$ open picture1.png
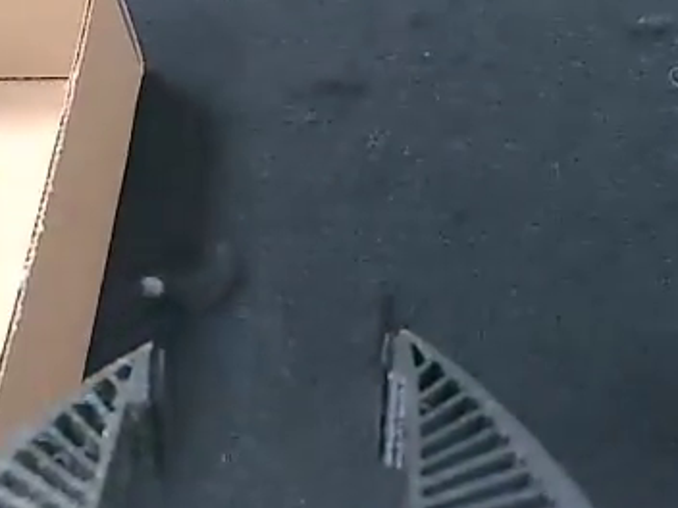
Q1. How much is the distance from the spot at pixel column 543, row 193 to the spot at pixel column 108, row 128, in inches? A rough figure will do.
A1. Close to 5 inches.

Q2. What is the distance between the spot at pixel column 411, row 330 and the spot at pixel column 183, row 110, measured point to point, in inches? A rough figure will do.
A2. They're about 4 inches apart.

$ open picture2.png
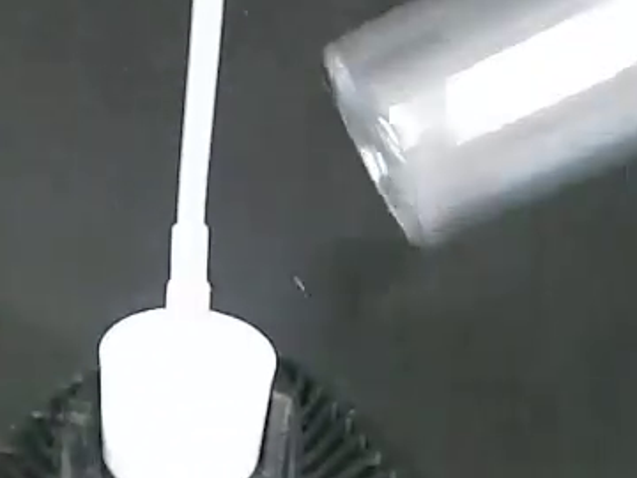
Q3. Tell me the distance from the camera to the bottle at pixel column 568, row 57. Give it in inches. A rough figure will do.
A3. The bottle at pixel column 568, row 57 sits about 8 inches away.

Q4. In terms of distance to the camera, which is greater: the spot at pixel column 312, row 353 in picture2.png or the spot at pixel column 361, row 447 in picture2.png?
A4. I'd go with the spot at pixel column 312, row 353 in picture2.png.

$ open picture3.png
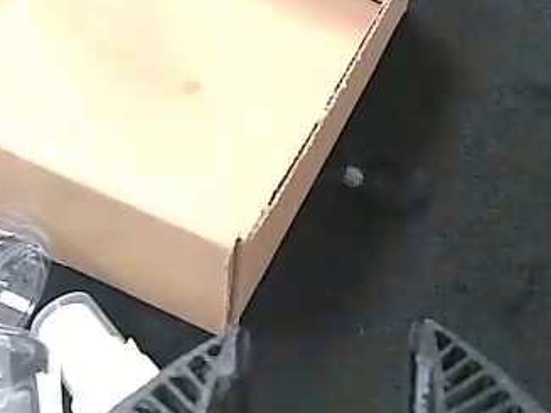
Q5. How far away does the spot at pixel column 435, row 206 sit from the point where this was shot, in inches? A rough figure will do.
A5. 10 inches from the camera.

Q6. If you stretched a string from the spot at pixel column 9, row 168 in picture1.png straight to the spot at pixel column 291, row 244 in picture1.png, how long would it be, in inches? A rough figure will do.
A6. Around 4 inches, point to point.

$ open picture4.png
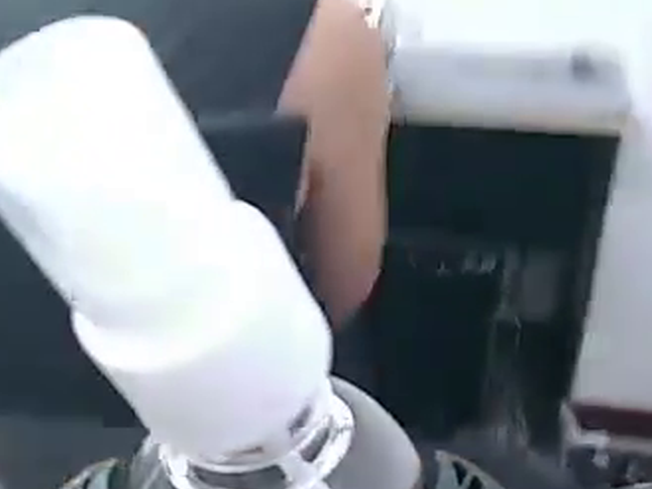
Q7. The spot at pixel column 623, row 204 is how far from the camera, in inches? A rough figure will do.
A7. About 57 inches from the camera.

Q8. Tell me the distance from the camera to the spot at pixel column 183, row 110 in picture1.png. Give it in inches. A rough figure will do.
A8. Estimated at 12 inches.

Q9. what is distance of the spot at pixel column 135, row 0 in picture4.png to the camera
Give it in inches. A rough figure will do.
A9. It's roughly 28 inches from the lens.

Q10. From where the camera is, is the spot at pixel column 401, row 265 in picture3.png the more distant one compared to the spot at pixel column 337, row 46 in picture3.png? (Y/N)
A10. N

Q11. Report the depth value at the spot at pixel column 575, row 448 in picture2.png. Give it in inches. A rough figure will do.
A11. It's roughly 9 inches from the lens.

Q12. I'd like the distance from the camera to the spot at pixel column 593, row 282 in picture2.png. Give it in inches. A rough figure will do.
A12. 9 inches or so.

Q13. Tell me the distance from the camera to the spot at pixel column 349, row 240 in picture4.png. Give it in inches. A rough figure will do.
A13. Depth: 31 inches.

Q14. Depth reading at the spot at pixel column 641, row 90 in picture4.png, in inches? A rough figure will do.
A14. Estimated at 56 inches.

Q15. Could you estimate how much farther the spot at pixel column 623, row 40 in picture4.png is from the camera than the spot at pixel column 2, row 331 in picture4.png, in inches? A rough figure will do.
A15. Something like 27 inches.

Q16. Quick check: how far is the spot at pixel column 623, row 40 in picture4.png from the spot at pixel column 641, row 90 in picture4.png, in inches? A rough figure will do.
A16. About 3 inches apart.

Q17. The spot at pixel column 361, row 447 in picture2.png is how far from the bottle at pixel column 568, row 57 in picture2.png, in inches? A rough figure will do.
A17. 5 inches or so.

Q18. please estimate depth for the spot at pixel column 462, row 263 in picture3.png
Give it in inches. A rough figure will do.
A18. Depth: 10 inches.

